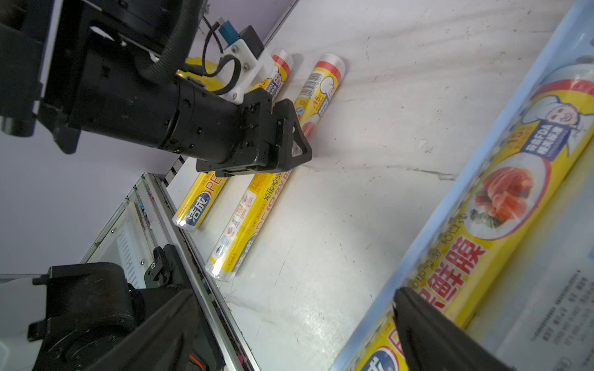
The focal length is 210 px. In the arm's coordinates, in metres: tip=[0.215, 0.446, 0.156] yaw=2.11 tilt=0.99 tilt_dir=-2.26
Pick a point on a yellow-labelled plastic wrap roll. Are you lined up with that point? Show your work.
Yellow-labelled plastic wrap roll: at (267, 184)
Where the gripper would land if lowered vertically: (358, 294)
Offset right in the picture: about -0.093 m
Offset up in the picture: about 0.115 m
Picture right, in the arm's axes = (cos(yaw), sin(yaw)) = (cos(2.11), sin(2.11)) = (-0.513, 0.858)
Picture up, in the arm's axes = (-sin(yaw), cos(yaw)) = (-0.858, -0.513)
Move = offset right * picture right + offset up * picture up = -0.093 * (-0.513, 0.858) + 0.115 * (-0.858, -0.513) = (-0.051, -0.139) m
Target = tip + move = (0.215, 0.446) + (-0.051, -0.139) = (0.164, 0.307) m
Distance to move = sqrt((-0.051)^2 + (-0.139)^2) = 0.148 m
Lined up (within 0.02 m)? 0.148 >= 0.02, so no
